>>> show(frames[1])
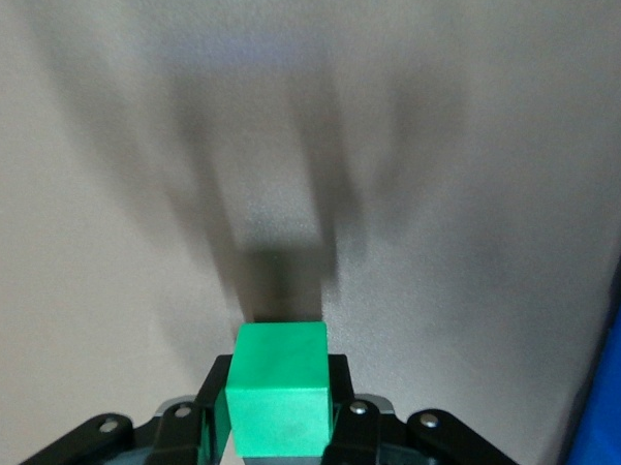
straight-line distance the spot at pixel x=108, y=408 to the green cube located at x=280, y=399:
12 cm
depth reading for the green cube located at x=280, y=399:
13 cm
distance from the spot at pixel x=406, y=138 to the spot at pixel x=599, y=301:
13 cm
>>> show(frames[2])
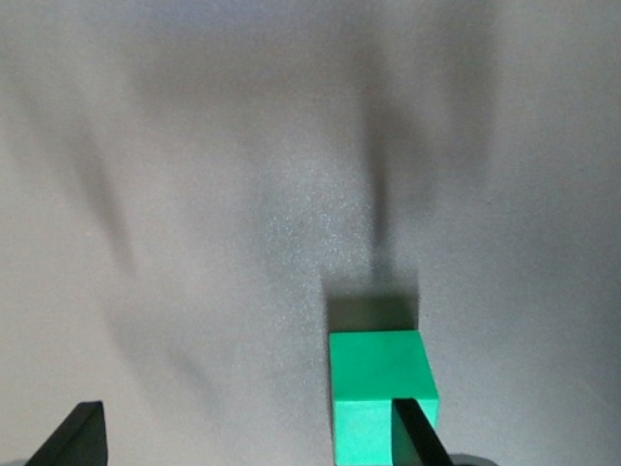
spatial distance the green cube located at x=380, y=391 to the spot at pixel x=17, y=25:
16 cm
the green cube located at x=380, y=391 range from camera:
16 cm
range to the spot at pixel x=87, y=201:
16 cm
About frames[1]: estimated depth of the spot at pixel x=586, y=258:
18 cm
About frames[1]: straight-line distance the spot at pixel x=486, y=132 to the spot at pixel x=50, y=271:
18 cm
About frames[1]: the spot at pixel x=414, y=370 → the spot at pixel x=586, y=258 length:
9 cm
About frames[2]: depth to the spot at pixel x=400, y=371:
17 cm
